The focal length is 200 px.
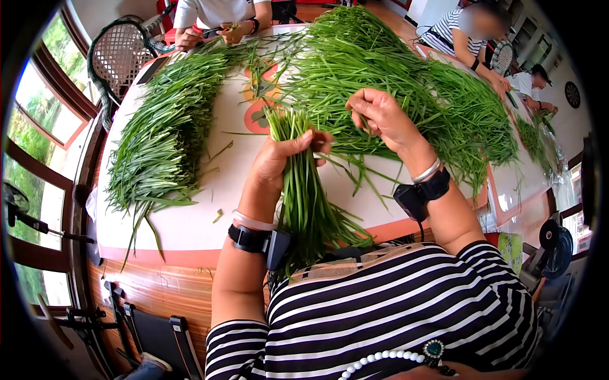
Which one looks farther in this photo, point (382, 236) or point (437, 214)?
point (382, 236)

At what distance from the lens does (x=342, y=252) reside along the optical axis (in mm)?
303

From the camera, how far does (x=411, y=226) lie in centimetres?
37.0

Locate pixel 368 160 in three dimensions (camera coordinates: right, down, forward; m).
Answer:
(0.140, -0.042, 0.390)

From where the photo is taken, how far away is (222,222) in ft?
1.133

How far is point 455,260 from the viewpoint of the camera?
18.0 cm

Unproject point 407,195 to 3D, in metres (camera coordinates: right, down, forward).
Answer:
(0.162, 0.023, 0.267)

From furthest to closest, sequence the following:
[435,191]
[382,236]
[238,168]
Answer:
[238,168] > [382,236] > [435,191]

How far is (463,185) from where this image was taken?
1.274 feet

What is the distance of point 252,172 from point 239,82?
0.323 meters

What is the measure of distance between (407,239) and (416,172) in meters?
0.347

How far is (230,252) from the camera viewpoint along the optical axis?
26.9 centimetres

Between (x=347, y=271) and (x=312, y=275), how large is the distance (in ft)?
0.160

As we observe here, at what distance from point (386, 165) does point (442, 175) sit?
5.90 inches

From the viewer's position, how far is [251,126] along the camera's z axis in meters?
0.409

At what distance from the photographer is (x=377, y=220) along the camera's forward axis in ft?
1.177

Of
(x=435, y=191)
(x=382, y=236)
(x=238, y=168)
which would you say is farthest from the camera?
(x=238, y=168)

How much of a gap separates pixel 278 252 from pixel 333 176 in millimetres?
181

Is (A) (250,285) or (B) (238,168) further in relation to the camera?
(B) (238,168)

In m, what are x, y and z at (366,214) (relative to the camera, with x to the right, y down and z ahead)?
(0.126, 0.064, 0.361)

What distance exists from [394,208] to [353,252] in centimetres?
13.9

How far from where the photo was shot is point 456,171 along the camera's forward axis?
1.291 feet
